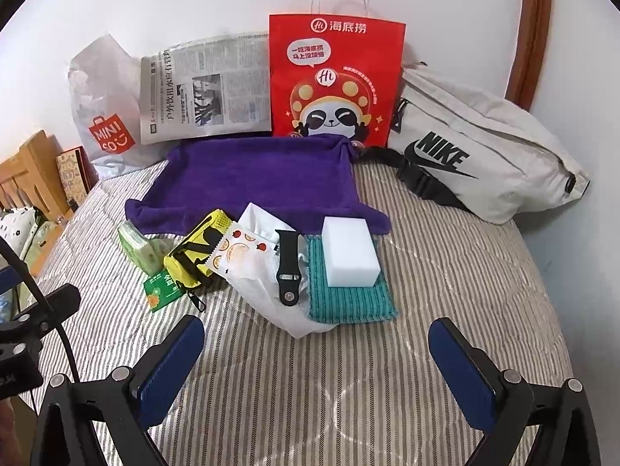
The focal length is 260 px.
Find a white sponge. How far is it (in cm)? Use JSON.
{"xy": [349, 250], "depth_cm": 27.6}
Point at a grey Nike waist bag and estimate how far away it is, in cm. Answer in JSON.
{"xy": [483, 151], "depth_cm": 33.9}
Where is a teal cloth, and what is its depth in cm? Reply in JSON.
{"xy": [349, 293], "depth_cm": 27.4}
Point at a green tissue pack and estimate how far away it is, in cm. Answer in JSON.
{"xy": [138, 245], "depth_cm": 27.4}
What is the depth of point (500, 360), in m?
0.235
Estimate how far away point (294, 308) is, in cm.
26.7
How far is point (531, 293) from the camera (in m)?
0.296
